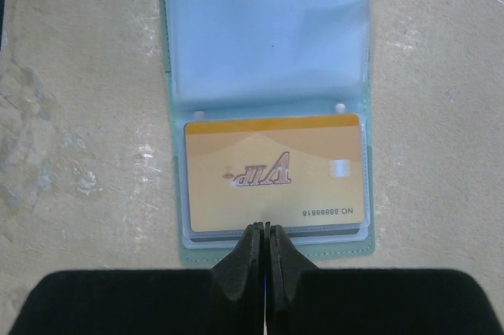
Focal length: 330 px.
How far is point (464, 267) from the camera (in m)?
0.179
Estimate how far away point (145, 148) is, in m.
0.175
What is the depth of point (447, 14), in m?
0.171
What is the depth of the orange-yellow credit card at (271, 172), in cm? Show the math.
Physical span ≈ 8.6 cm
Edges: (187, 177), (362, 167)
Span in the image = √((362 - 187)² + (177 - 167)²) = 175 px
Depth = focal length × physical span / span in the image = 330 × 8.6 / 175 = 16.2 cm
